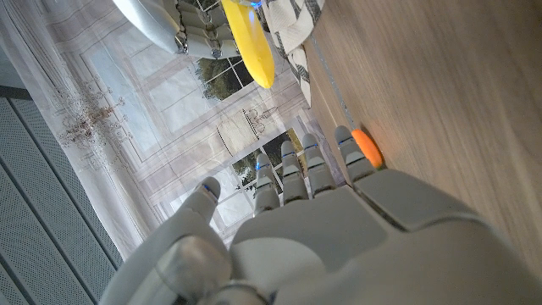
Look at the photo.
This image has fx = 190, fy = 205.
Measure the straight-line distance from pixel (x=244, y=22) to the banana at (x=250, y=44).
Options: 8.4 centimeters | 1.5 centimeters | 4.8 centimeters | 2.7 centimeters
2.7 centimeters

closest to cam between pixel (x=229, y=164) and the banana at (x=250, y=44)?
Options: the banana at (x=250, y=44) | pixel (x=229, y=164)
the banana at (x=250, y=44)

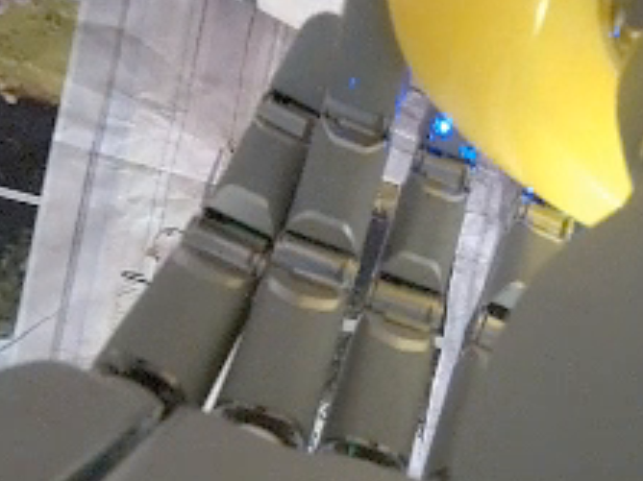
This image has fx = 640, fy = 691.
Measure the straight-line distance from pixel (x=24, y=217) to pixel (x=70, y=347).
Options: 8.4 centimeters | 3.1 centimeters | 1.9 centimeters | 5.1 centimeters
8.4 centimeters

